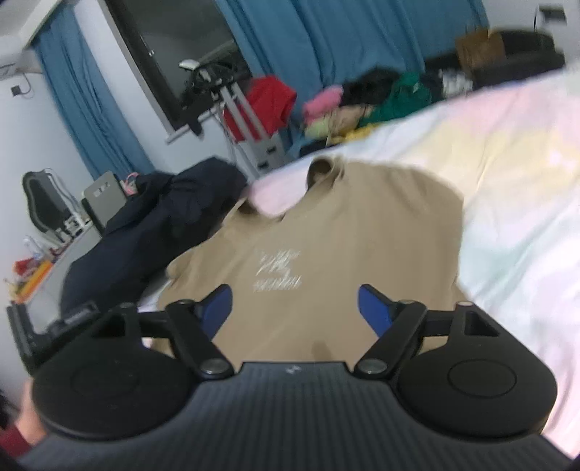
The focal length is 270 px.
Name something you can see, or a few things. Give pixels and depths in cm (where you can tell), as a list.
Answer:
- red garment [270,97]: 122.9 cm
- pale printed chest motif [280,264]

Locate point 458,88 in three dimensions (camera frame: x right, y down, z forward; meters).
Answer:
(0.771, -0.660, 0.970)

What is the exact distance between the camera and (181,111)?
71.56 inches

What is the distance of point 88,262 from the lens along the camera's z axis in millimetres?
422

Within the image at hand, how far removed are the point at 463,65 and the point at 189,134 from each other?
1.932 metres

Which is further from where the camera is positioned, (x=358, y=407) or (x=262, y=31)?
(x=262, y=31)

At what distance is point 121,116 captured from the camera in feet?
5.622

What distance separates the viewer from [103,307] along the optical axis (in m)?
0.418

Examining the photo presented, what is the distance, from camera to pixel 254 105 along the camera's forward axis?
1.246 m

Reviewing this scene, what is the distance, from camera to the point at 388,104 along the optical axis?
107.8cm

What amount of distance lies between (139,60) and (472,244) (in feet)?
7.679

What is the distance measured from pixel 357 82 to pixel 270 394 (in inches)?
57.20

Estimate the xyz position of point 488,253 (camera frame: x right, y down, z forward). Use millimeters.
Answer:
(231, 29, 260)

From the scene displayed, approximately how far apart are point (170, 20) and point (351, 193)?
2061 millimetres

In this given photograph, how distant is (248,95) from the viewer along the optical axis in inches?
48.84

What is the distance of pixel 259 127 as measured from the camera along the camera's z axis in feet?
4.184

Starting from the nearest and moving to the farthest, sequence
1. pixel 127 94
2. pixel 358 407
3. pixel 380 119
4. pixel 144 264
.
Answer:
pixel 358 407 < pixel 144 264 < pixel 380 119 < pixel 127 94

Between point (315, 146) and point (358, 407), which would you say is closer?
point (358, 407)
